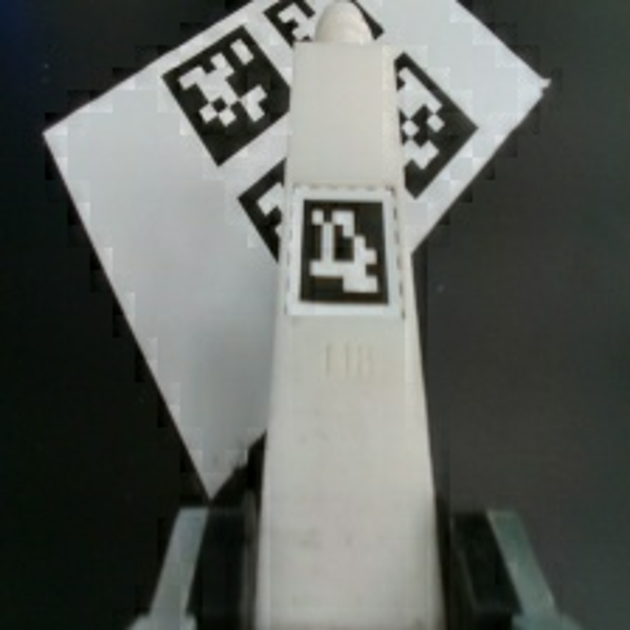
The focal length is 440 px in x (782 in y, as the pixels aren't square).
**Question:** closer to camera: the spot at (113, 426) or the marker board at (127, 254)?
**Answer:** The spot at (113, 426)

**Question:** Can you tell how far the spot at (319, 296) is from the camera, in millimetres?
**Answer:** Around 100 mm

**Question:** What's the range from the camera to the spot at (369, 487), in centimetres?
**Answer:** Around 8.4 cm

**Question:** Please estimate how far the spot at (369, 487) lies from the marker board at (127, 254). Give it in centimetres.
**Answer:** Around 12.3 cm

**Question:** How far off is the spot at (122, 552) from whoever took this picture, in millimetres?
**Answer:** Around 127 mm

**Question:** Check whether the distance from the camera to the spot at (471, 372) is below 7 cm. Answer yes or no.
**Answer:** No

